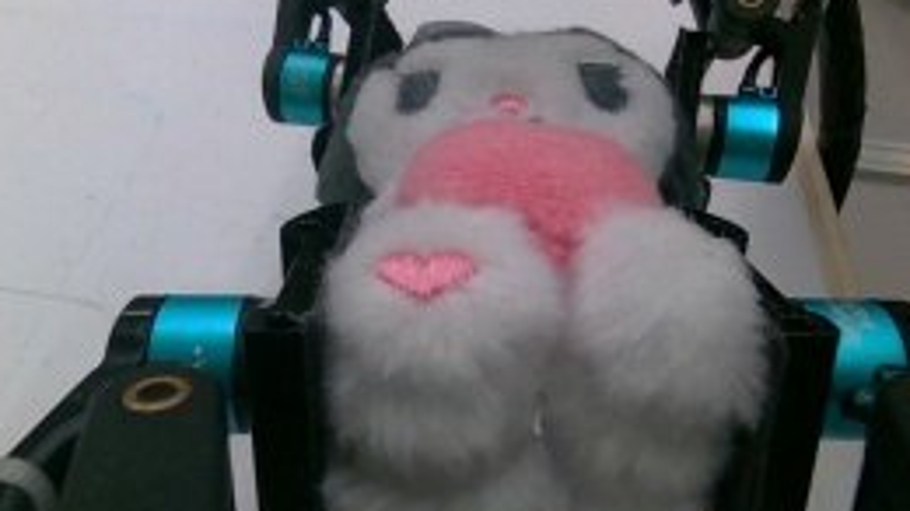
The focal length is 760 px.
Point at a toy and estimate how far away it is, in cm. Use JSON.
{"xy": [547, 323], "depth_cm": 7.1}
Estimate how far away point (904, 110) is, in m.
1.444
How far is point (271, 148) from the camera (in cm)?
36.0
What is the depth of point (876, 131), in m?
1.404
